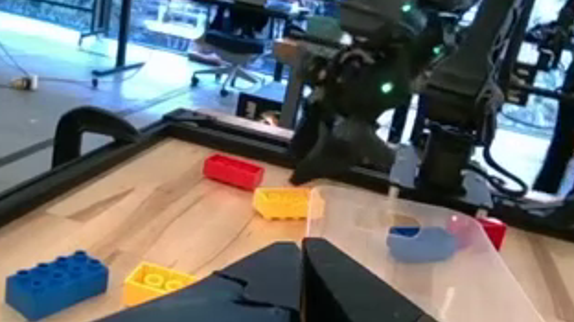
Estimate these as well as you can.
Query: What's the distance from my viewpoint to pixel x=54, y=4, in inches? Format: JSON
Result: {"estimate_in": 179.5}
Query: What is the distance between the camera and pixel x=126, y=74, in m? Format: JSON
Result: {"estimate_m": 4.306}
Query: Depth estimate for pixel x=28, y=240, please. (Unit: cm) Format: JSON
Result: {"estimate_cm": 48.0}
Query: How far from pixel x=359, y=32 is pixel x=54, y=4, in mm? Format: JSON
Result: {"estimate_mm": 4575}
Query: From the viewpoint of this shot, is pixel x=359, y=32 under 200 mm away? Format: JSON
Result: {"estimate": false}
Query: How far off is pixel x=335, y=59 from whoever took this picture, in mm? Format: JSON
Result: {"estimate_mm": 586}
